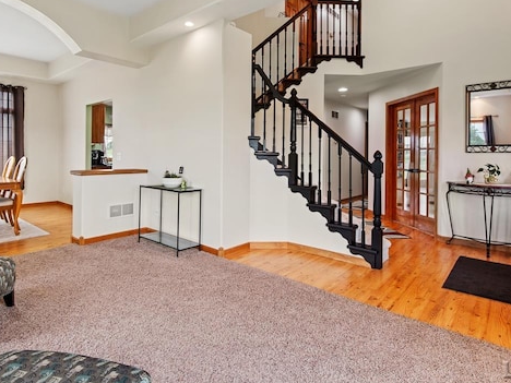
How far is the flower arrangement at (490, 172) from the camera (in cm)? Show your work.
Edges: (477, 172), (501, 172)
True size: about 29.9 cm
Apparent size = 501 - 477 = 24 px
Focal length: about 320 px
Distance from the camera = focal length * true size / apparent size = 320 * 29.9 / 24 = 398.7 cm
